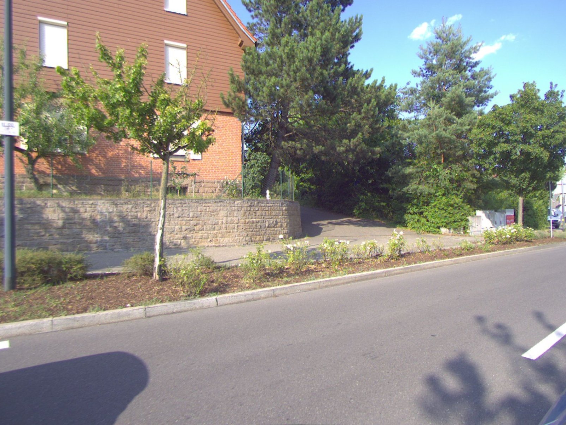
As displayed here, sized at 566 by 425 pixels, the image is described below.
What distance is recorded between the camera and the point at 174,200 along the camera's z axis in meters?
12.3

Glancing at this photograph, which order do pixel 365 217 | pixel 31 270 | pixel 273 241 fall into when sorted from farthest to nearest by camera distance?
pixel 365 217 > pixel 273 241 > pixel 31 270

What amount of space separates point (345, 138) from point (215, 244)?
7.21 meters

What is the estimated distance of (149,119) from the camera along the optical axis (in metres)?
6.40

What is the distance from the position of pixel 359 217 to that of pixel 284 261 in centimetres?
1811

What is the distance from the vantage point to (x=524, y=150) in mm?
15960

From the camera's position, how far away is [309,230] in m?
17.6

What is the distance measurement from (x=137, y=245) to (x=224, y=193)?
5009 millimetres

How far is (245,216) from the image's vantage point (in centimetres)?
1327

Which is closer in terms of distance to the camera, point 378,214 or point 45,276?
point 45,276

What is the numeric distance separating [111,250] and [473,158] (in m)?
15.4

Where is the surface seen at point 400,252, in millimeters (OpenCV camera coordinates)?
(3303, 1086, 9690)

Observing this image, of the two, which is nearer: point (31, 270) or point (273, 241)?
point (31, 270)

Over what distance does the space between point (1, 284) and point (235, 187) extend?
34.0 feet

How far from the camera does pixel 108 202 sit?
1148 centimetres

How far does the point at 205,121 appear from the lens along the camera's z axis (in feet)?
19.1

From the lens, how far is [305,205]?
3362cm

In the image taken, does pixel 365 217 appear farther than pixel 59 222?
Yes

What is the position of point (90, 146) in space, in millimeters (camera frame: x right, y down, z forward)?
(-7434, -2473, 13938)

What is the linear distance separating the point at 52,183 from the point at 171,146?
23.3ft

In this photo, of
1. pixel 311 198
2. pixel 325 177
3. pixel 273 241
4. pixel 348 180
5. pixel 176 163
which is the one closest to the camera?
pixel 273 241

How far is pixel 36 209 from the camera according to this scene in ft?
35.3

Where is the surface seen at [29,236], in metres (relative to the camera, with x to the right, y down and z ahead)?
(-7.38, 0.66, 10.66)
